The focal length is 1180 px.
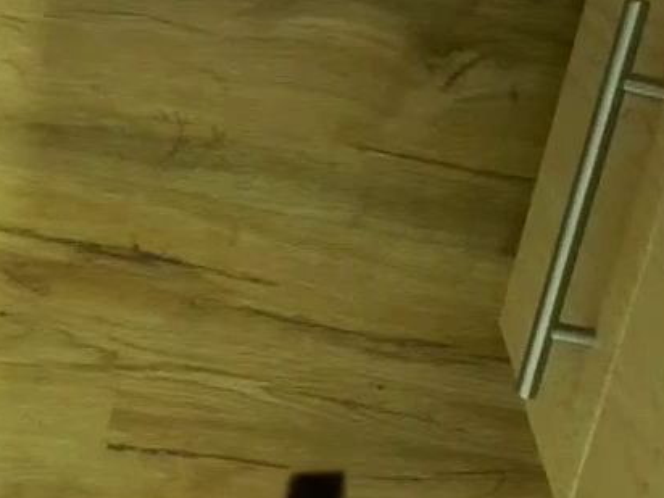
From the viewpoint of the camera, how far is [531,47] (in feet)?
2.94

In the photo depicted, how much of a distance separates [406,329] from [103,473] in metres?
0.28

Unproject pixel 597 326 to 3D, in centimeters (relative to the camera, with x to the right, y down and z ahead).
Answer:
(13.2, 3.8, 57.8)

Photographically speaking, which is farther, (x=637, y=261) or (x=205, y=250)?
(x=205, y=250)

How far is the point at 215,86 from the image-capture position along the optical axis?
912 mm

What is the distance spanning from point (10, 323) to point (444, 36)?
0.41 m

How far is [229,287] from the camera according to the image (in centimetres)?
95.8

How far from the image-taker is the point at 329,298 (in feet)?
3.14

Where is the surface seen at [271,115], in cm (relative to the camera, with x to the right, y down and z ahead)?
(-4.4, -9.9, 91.6)

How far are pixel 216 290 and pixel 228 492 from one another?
0.18m

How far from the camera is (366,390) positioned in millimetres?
981

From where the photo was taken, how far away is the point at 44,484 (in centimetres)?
101.3

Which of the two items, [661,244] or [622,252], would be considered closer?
[661,244]

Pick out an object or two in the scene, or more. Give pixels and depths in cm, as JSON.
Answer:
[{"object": "bottom handle", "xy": [582, 202], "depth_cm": 57.5}]

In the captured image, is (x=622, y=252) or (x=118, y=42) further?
(x=118, y=42)

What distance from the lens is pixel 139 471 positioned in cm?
100.8

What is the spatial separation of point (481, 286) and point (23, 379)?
1.244 ft

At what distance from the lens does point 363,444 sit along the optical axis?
0.99 metres
